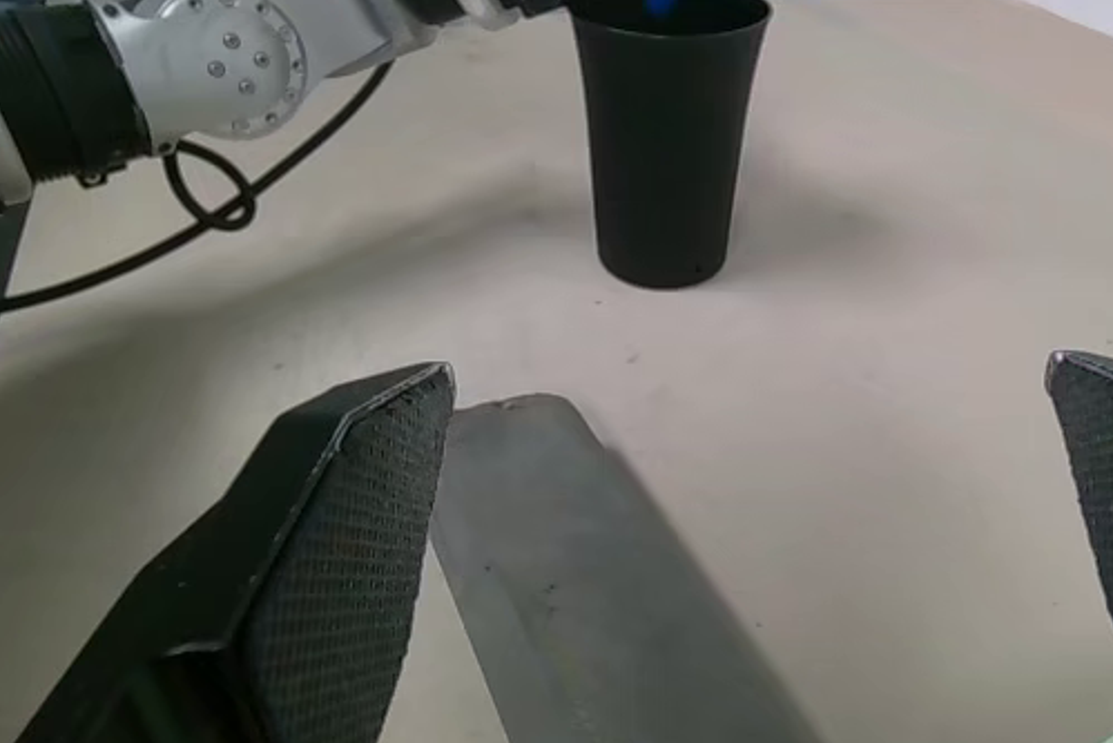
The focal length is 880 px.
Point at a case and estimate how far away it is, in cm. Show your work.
Location: (614, 657)
Opposite edges: (485, 679), (708, 578)
Span in the image = sqrt((708 - 485)^2 + (679 - 578)^2) = 245 px
True span: about 6.0 cm
Distance = focal length * true span / span in the image = 880 * 6.0 / 245 = 21.6 cm
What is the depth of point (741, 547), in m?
0.267
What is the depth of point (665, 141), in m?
0.335
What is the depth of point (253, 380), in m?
0.322
